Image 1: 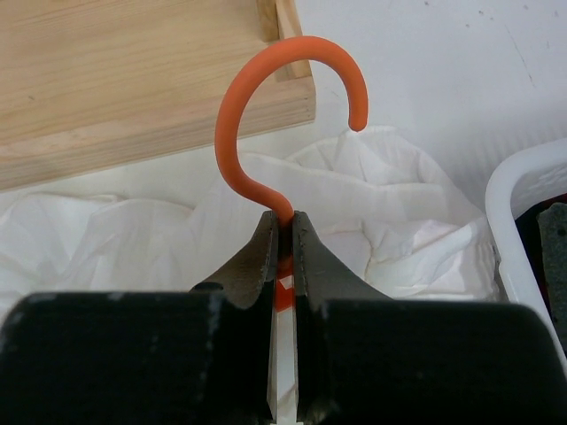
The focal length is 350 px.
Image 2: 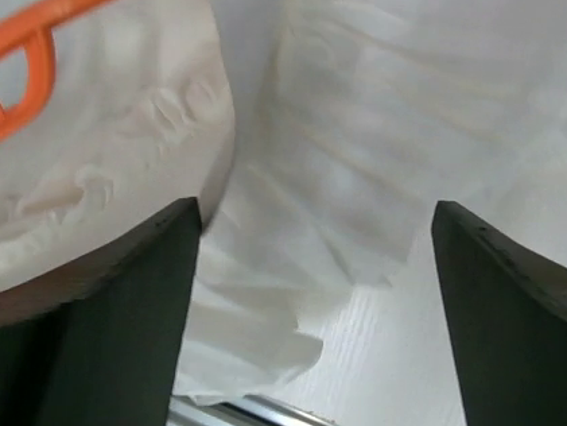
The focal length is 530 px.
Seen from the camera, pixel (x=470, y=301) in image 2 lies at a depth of 13.1 centimeters.
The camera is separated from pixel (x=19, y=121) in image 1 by 35.6 centimeters.
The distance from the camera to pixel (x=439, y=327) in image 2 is 40.7 centimeters.
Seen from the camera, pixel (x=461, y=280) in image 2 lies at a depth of 13.8 centimeters.
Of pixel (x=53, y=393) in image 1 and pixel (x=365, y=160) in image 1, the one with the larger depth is pixel (x=365, y=160) in image 1.
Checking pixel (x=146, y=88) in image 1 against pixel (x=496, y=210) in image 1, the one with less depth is pixel (x=496, y=210) in image 1.
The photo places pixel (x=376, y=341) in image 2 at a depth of 41.6 centimeters.
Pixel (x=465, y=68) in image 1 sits 35.4 centimeters from the camera.
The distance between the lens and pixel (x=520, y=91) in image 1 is 34.4 centimeters.
